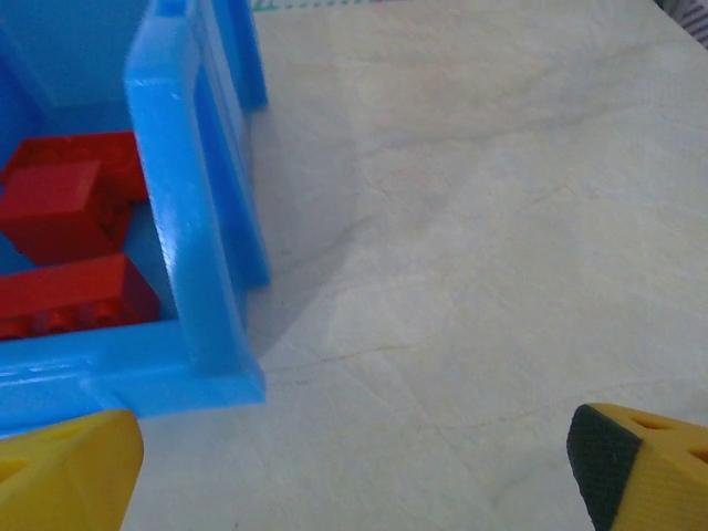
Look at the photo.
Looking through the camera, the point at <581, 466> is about 9.0 cm away.
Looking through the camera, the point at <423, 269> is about 19.2 cm away.
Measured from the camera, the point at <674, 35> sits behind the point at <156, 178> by 20.9 cm.
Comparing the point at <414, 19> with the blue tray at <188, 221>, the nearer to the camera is the blue tray at <188, 221>.
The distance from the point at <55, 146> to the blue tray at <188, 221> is 16.6 cm.
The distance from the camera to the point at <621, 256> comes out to 19.1 cm.
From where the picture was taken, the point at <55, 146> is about 21.5 cm away.
